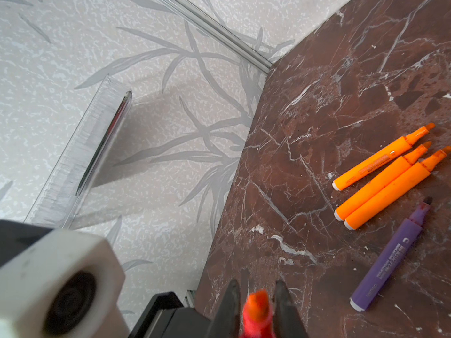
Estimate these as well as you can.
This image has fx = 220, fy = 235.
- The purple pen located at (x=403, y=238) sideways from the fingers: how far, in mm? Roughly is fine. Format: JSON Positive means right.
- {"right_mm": 140}
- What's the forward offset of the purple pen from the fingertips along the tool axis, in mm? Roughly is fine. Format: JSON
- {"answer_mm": 86}
